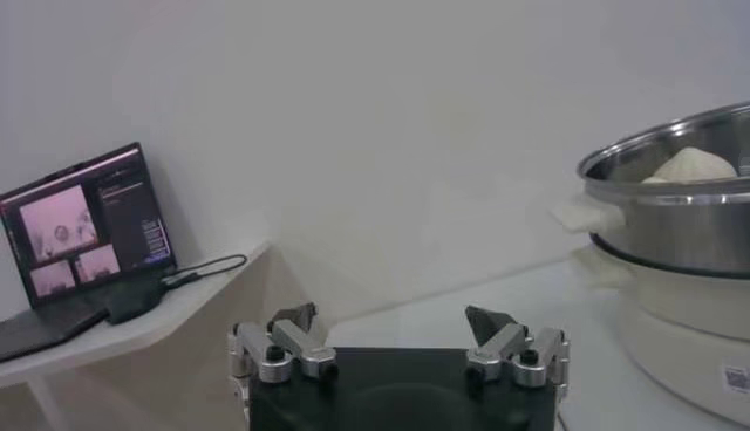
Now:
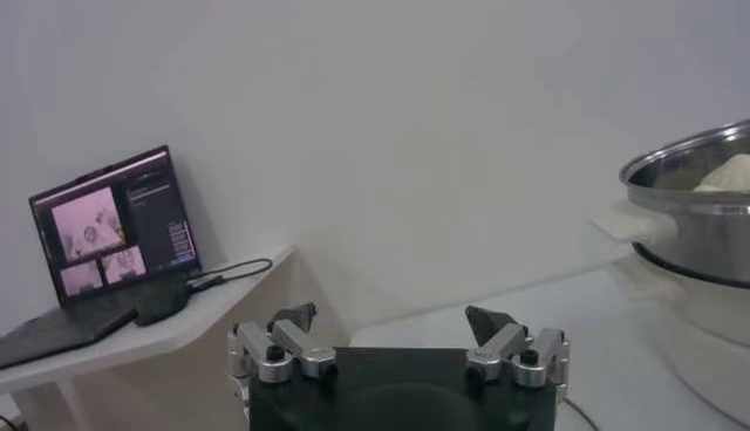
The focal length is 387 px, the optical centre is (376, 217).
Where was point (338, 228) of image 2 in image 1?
[314, 224]
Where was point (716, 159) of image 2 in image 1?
[666, 153]
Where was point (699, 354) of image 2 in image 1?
[647, 336]
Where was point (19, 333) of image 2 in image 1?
out of view
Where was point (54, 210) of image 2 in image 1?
[22, 209]
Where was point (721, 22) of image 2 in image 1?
[675, 23]
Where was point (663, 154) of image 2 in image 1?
[619, 148]
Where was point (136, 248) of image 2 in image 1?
[109, 247]
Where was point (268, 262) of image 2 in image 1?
[243, 258]
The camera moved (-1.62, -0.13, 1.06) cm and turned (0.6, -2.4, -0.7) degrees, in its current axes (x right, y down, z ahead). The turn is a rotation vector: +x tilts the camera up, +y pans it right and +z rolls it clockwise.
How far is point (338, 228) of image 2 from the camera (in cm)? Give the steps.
In image 1: (314, 224)
Lens distortion: small
Without the rotation = (314, 224) rotated by (-0.6, 2.4, 0.7) degrees = (330, 227)
Disparity in x = 330 − 338 = -8 px, too small to triangulate
Estimated depth ≈ 74.6 cm
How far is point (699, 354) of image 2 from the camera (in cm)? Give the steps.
In image 1: (647, 336)
Lens distortion: small
Without the rotation = (647, 336) rotated by (-0.6, 2.4, 0.7) degrees = (671, 348)
Disparity in x = 671 − 699 = -28 px
Pixels from centre = 671 − 376 = 295 px
Depth = (focal length × move right − pixels from centre × move ahead) ÷ disparity = (387 × (-1.62) − 295 × 1.06) ÷ (-28) = (-626.94 − 312.7) ÷ (-28) = -939.64 ÷ (-28) = 33.6 cm
